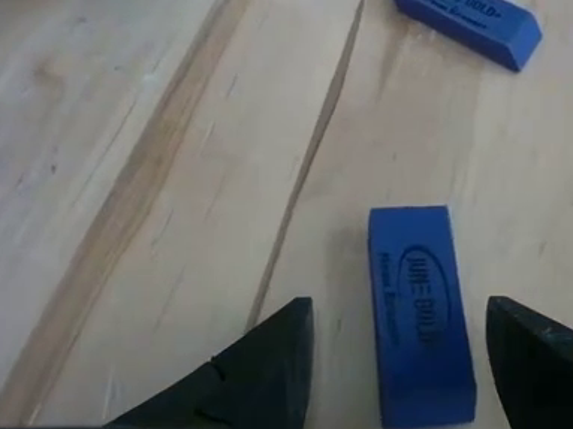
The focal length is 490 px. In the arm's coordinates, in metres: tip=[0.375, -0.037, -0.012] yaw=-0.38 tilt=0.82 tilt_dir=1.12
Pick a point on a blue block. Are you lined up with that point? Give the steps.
Blue block: pixel (421, 313)
Going straight down, the gripper lands at: (408, 324)
Offset right in the image ≈ 0.002 m
Offset up in the image ≈ 0.001 m
Image right, in the arm's axes = (cos(yaw), sin(yaw)) = (cos(-0.38), sin(-0.38)) = (0.929, -0.371)
Image up, in the arm's axes = (-sin(yaw), cos(yaw)) = (0.371, 0.929)
Move = offset right × image right + offset up × image up = 0.002 × (0.929, -0.371) + 0.001 × (0.371, 0.929) = (0.002, 0.000) m
Goal = tip + move = (0.375, -0.037) + (0.002, 0.000) = (0.377, -0.037) m
Distance to move = √(0.002² + 0.000²) = 0.002 m
Lined up (within 0.02 m)? 0.002 < 0.02, so yes
